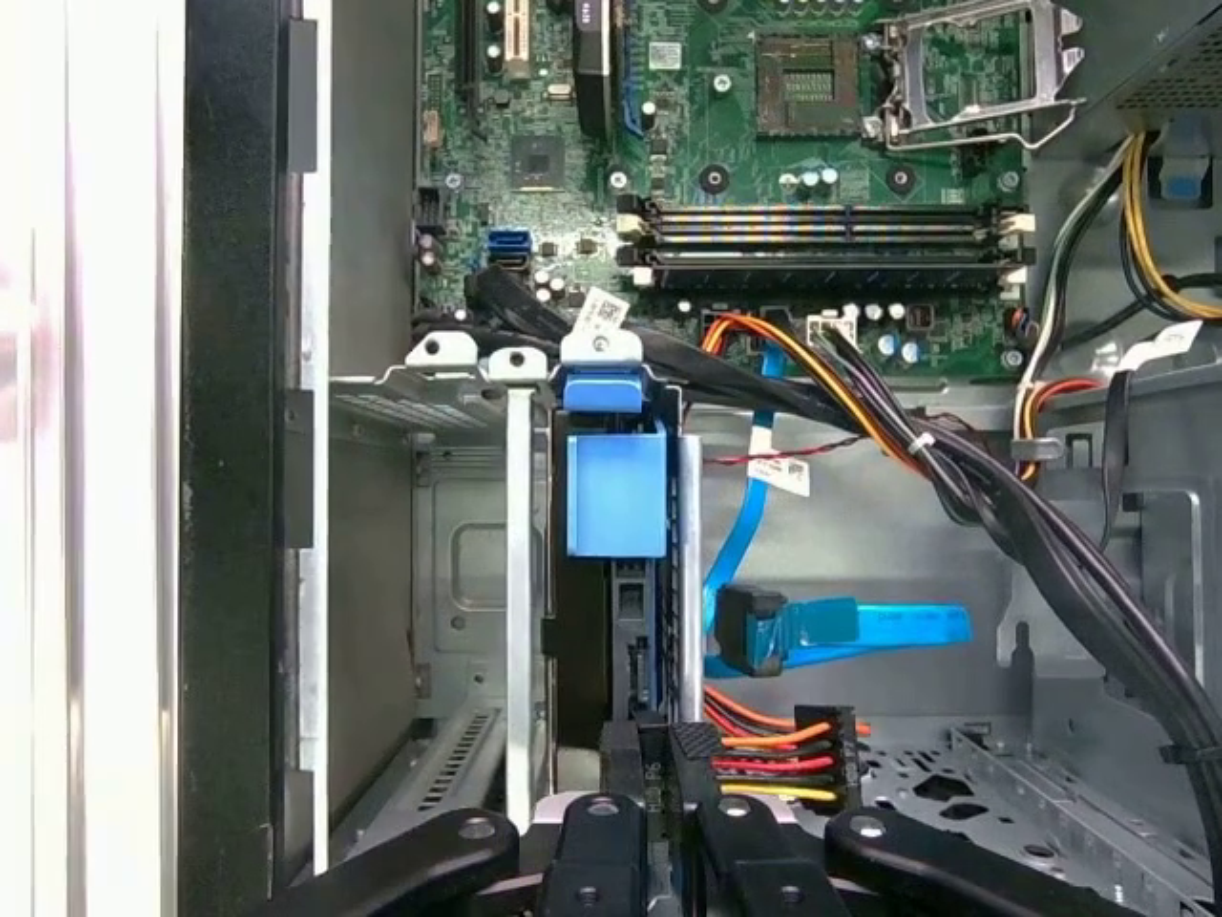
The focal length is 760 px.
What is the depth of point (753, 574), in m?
0.317
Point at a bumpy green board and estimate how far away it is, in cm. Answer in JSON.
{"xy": [684, 42], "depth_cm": 30.6}
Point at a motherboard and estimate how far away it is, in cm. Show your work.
Position in the image: (684, 157)
Opposite edges: (419, 190), (1026, 190)
Span in pixels = 1026 - 419 = 607 px
True span ~ 24.2 cm
Depth = focal length * true span / span in pixels = 760 * 24.2 / 607 = 30.3 cm
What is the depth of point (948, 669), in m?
0.315
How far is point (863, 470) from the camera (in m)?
0.318
